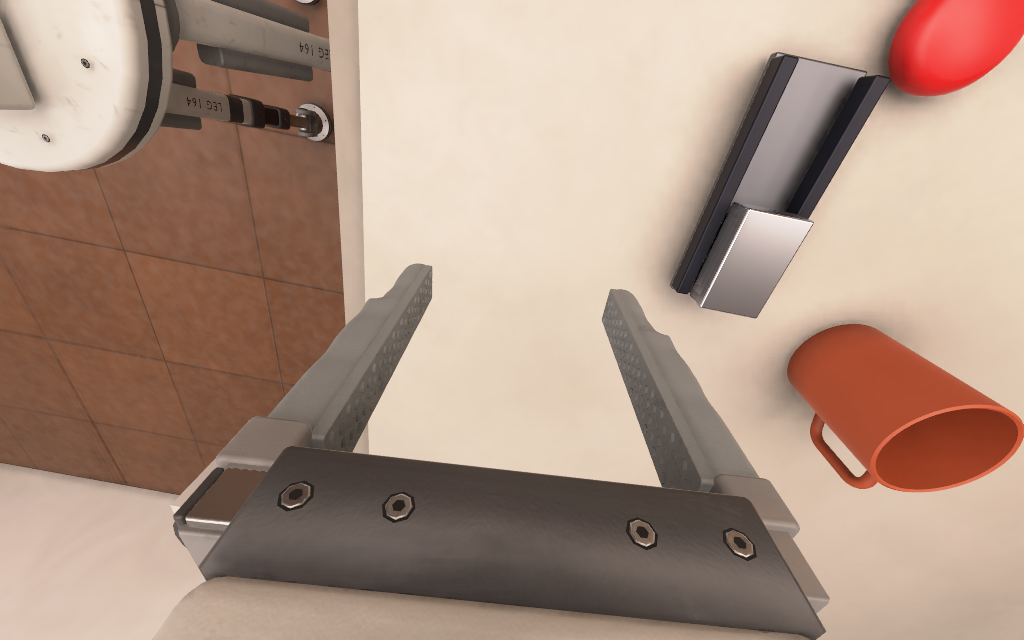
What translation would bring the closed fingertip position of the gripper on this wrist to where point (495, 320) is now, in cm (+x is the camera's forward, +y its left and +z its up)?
(25.2, 2.3, -1.3)

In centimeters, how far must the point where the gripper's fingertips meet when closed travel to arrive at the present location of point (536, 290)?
23.2

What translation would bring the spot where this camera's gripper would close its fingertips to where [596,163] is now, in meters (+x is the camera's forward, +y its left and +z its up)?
(0.163, -0.074, 0.131)

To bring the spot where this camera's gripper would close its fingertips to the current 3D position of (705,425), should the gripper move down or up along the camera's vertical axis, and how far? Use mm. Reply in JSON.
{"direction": "down", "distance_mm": 39}

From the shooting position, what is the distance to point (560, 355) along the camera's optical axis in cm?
43.7

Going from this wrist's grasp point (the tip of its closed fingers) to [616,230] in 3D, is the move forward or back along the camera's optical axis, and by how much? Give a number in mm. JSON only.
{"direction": "forward", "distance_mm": 191}

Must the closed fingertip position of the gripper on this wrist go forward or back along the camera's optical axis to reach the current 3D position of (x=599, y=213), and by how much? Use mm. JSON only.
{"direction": "forward", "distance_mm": 184}

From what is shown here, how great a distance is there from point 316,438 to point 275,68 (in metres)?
0.663

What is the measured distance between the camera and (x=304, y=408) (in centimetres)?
8.1

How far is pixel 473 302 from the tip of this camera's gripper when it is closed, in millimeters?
248

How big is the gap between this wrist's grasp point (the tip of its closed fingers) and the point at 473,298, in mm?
245

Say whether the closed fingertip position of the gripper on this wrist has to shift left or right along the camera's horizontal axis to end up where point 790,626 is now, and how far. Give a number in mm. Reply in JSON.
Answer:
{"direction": "right", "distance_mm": 32}

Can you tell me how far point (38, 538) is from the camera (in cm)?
175.1

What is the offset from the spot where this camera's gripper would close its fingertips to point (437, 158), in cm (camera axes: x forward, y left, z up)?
(17.1, 7.3, 13.9)

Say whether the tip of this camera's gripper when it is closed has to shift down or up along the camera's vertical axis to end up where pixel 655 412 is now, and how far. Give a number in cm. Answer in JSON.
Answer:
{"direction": "down", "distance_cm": 3.9}

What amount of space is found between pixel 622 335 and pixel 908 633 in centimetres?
107.7

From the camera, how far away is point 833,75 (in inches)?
10.82

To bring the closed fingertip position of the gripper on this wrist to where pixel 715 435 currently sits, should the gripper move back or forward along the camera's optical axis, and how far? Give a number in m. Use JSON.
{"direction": "back", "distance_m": 0.079}

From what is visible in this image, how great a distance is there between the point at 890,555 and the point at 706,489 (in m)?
0.824

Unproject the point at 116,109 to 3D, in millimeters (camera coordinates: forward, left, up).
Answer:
(340, 372, 198)
